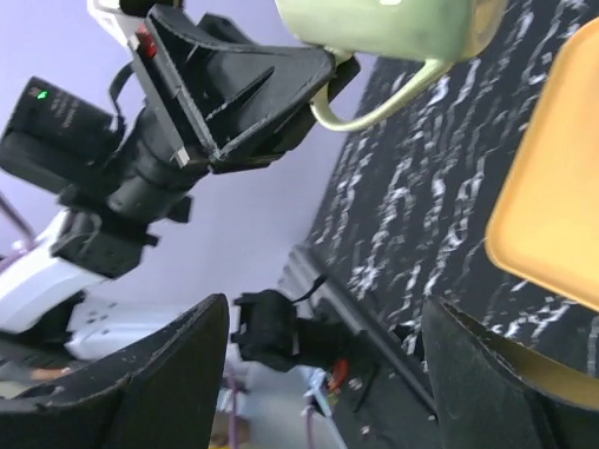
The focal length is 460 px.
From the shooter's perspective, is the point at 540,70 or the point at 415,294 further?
the point at 415,294

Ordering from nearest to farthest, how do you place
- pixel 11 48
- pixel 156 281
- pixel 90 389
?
pixel 90 389 < pixel 11 48 < pixel 156 281

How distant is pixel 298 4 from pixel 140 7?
5.77 inches

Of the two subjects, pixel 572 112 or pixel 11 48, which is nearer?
pixel 572 112

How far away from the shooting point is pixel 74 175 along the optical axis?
31.4cm

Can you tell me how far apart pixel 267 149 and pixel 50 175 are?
0.476 feet

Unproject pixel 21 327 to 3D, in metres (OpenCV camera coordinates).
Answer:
(-0.289, 0.107, 0.493)

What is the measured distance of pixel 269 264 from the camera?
0.90 metres

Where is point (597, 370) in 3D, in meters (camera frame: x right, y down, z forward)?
(0.203, 0.100, 0.297)

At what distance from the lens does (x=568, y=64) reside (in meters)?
0.39

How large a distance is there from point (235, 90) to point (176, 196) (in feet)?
0.36

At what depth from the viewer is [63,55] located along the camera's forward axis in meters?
0.71

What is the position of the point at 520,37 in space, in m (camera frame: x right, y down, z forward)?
(0.229, -0.194, 0.467)

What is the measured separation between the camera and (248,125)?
25.6cm

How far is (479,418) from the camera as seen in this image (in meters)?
0.09

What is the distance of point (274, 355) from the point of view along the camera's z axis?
1.782ft

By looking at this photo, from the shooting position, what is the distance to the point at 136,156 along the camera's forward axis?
1.037 ft

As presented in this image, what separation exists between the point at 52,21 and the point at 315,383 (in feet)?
2.11

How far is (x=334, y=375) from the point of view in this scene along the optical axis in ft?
1.96

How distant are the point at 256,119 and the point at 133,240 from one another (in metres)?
0.17

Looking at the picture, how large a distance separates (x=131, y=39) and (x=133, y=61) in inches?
0.51

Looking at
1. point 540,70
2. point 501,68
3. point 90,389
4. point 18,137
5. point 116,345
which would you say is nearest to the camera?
point 90,389
